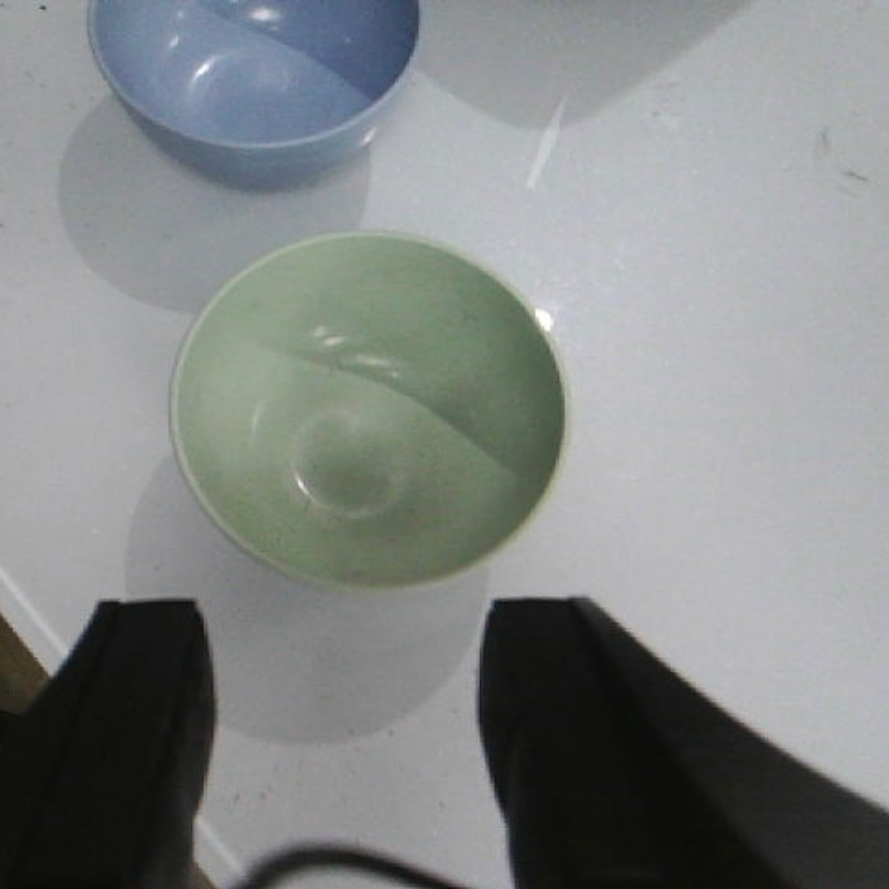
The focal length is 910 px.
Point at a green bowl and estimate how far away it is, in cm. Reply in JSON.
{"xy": [369, 393], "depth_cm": 36.7}
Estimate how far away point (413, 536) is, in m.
0.332
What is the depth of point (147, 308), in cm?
38.2
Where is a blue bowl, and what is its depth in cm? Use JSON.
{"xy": [262, 93], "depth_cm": 42.1}
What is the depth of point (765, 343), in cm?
38.4
